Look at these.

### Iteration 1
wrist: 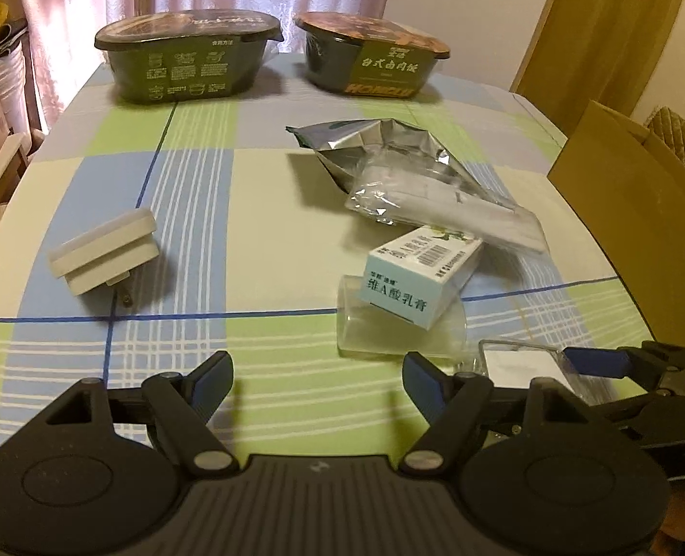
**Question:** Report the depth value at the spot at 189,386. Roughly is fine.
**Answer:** 99 mm.


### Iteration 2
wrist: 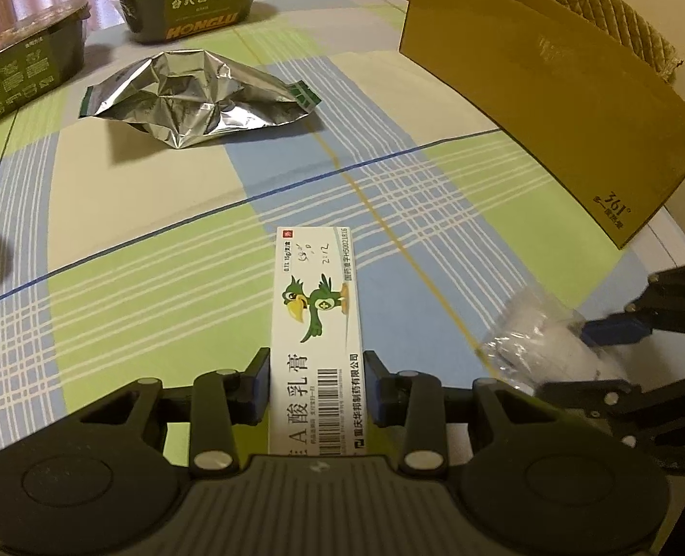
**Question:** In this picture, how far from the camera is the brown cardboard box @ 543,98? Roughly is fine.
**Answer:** 256 mm.


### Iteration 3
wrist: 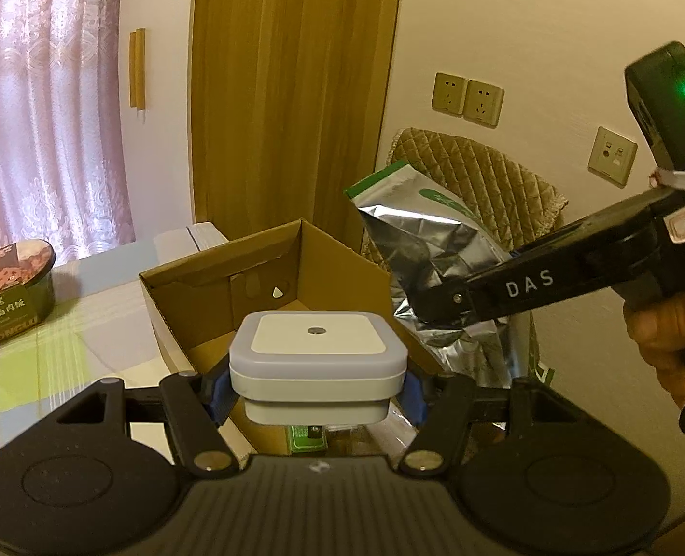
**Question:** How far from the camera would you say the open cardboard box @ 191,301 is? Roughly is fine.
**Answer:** 371 mm.

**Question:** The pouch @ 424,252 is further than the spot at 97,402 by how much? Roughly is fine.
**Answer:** 112 mm.

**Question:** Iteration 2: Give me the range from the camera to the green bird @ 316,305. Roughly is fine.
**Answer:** 153 mm.

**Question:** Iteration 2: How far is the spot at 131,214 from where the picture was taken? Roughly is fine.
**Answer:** 204 mm.

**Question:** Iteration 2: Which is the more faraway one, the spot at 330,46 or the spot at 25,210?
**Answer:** The spot at 330,46.

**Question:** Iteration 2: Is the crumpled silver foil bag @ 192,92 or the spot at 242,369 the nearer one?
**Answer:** The spot at 242,369.

